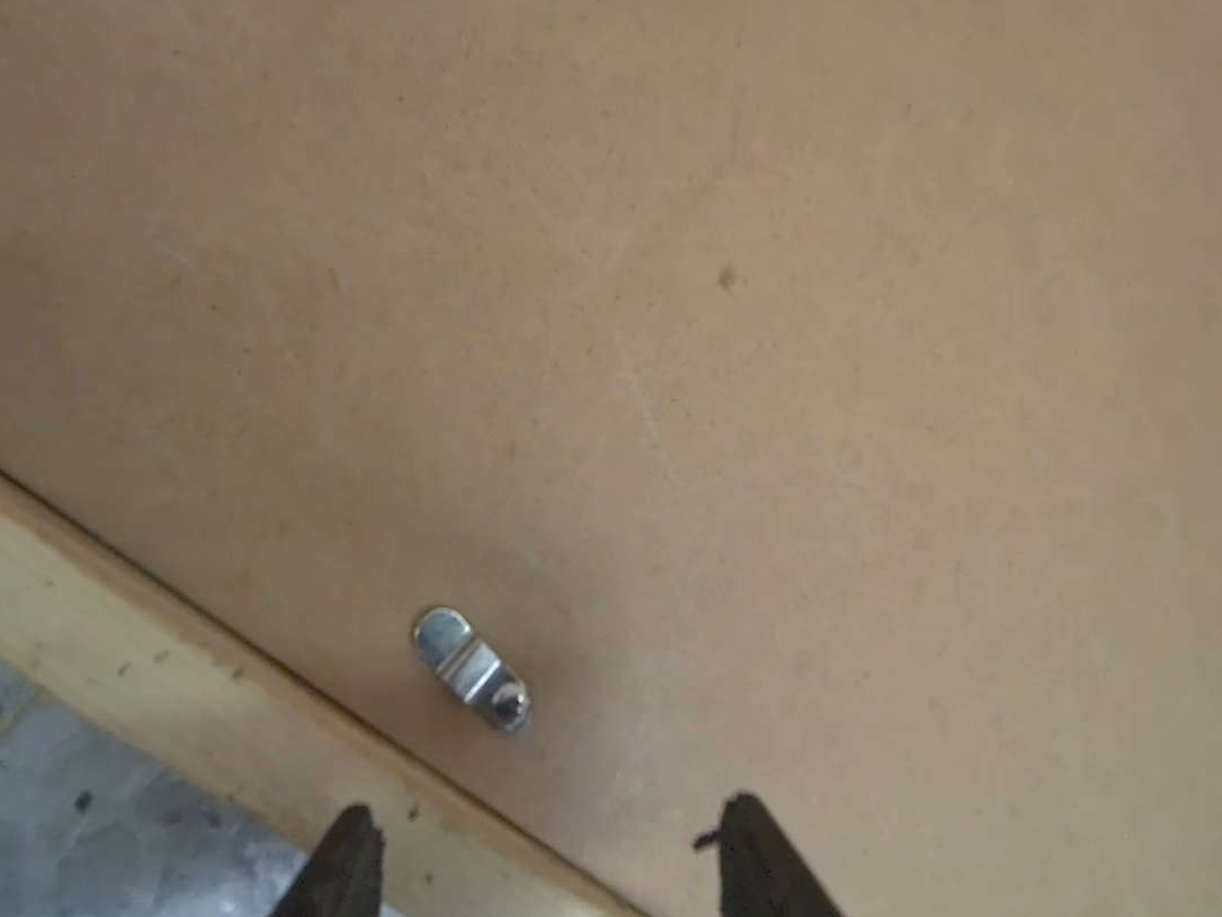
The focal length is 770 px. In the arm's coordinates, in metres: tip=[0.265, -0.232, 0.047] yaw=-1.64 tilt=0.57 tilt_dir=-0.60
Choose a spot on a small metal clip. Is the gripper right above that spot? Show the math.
Small metal clip: at (460, 658)
Going straight down, the gripper lands at: (475, 737)
Error right in the picture ≈ -0.003 m
Error up in the picture ≈ 0.013 m
Picture right, in the arm's axes = (cos(yaw), sin(yaw)) = (cos(-1.64), sin(-1.64)) = (-0.069, -0.998)
Picture up, in the arm's axes = (-sin(yaw), cos(yaw)) = (0.998, -0.069)
Move = error right × picture right + error up × picture up = -0.003 × (-0.069, -0.998) + 0.013 × (0.998, -0.069) = (0.013, 0.002) m
New position = tip + move = (0.265, -0.232) + (0.013, 0.002) = (0.278, -0.230) m
Distance to move = √(0.013² + 0.002²) = 0.013 m
Lined up (within 0.02 m)? 0.013 < 0.02, so yes
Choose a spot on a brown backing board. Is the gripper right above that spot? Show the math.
Brown backing board: at (1073, 218)
Going straight down, the gripper lands at: (475, 737)
Error right in the picture ≈ 0.131 m
Error up in the picture ≈ 0.090 m
Picture right, in the arm's axes = (cos(yaw), sin(yaw)) = (cos(-1.64), sin(-1.64)) = (-0.069, -0.998)
Picture up, in the arm's axes = (-sin(yaw), cos(yaw)) = (0.998, -0.069)
Move = error right × picture right + error up × picture up = 0.131 × (-0.069, -0.998) + 0.090 × (0.998, -0.069) = (0.081, -0.137) m
New position = tip + move = (0.265, -0.232) + (0.081, -0.137) = (0.346, -0.369) m
Distance to move = √(0.081² + (-0.137)²) = 0.159 m
Lined up (within 0.02 m)? 0.159 ≥ 0.02, so no
